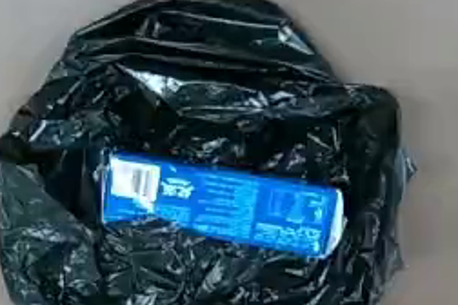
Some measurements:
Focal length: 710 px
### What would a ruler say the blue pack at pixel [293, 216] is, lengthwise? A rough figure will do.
The longest measurement of the blue pack at pixel [293, 216] is around 185 millimeters.

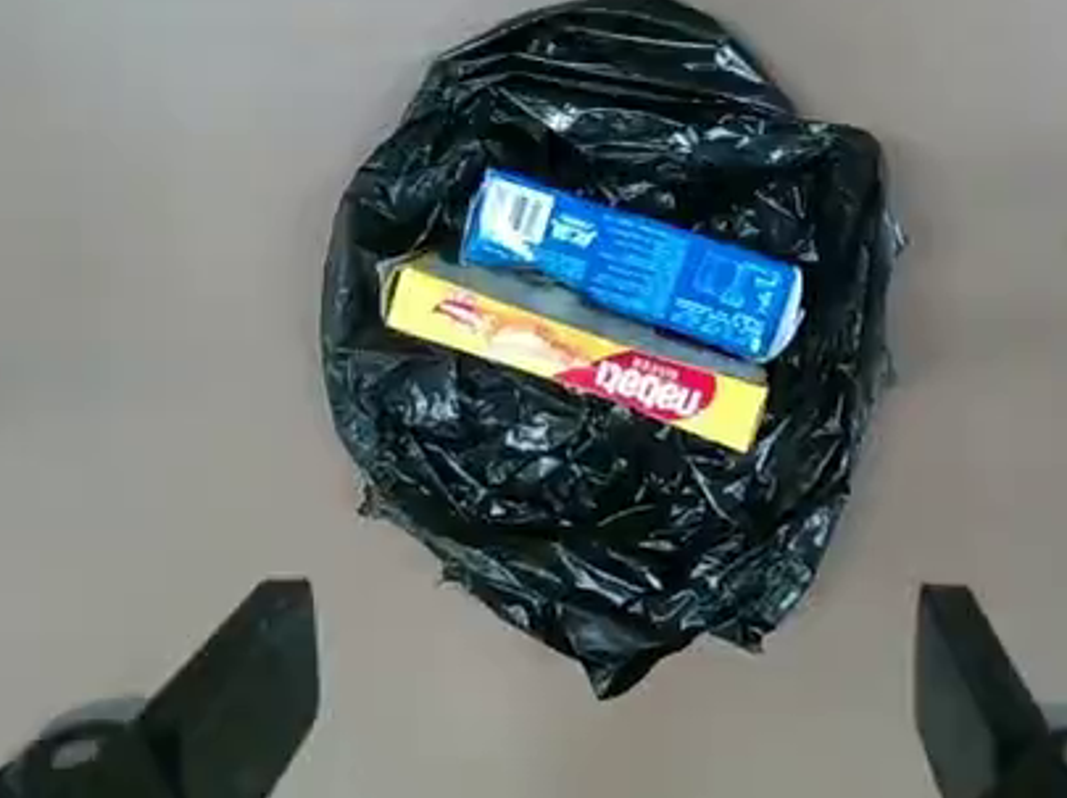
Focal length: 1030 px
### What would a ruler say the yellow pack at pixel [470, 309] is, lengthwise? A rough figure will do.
The longest measurement of the yellow pack at pixel [470, 309] is around 208 millimeters.

